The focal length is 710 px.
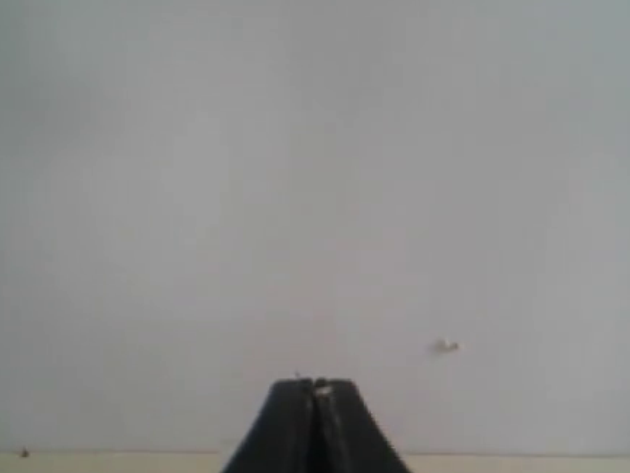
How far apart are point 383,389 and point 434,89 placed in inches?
10.90

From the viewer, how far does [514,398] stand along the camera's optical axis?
66.5 centimetres

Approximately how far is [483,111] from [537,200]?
90mm

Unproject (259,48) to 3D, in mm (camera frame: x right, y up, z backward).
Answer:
(-40, 135, -518)

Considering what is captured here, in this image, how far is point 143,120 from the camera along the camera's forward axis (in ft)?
1.76

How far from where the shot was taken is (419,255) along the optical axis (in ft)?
1.96

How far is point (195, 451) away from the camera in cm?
67.2

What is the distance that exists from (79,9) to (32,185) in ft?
0.46

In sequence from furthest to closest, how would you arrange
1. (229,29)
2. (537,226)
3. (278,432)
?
(537,226) > (229,29) > (278,432)

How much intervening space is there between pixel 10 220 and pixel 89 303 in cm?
9.2

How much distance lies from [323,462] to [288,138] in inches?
18.35

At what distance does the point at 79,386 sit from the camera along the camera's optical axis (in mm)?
634

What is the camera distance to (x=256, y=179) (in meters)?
0.56

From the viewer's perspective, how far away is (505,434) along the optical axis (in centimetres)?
68.4

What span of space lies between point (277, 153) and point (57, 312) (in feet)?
0.76

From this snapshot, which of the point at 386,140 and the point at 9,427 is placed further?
the point at 9,427

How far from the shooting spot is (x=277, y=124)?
54.2 centimetres

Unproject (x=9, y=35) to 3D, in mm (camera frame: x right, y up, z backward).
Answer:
(-214, 141, -506)

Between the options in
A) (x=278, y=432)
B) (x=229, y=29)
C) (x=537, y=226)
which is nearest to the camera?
(x=278, y=432)

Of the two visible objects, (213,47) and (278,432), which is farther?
(213,47)

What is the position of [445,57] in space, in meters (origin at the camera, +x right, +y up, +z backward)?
(0.096, 0.131, -0.527)

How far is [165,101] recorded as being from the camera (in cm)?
53.1

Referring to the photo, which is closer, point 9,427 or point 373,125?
point 373,125
